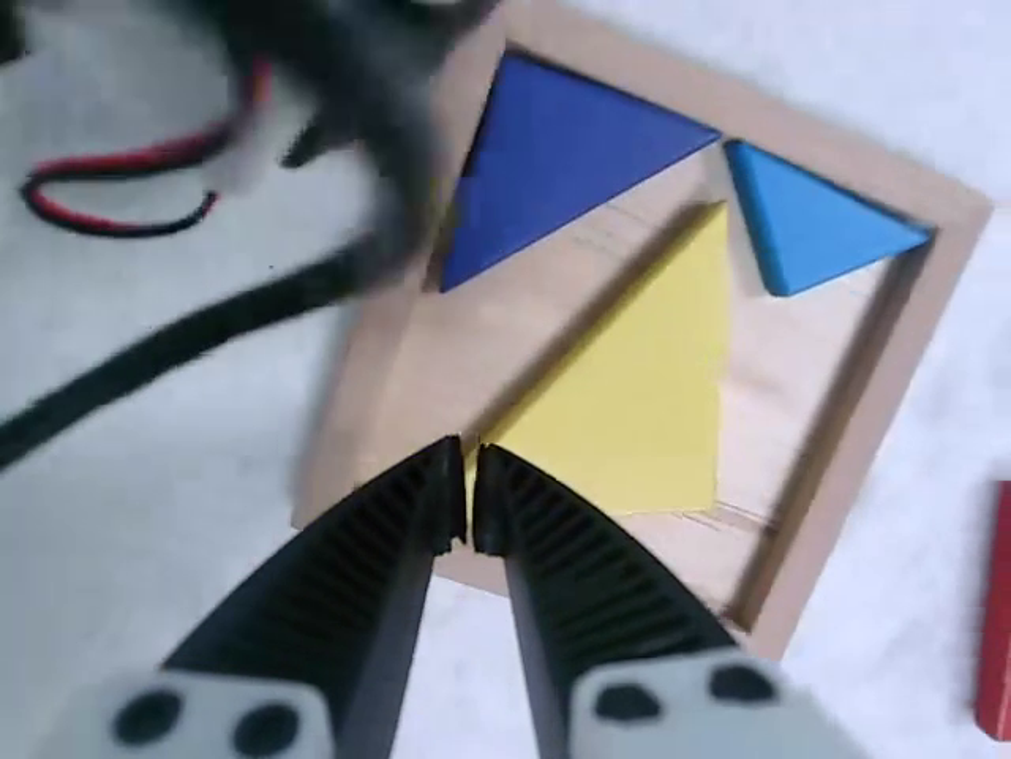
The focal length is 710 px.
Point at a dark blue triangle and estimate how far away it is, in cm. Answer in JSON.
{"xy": [552, 152], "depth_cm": 16.2}
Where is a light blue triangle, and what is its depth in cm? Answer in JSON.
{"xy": [815, 228], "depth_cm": 16.5}
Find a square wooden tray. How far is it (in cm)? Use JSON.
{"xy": [926, 315], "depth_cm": 16.9}
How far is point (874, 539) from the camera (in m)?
0.176
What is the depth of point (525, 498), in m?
0.115
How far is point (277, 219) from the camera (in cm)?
16.2
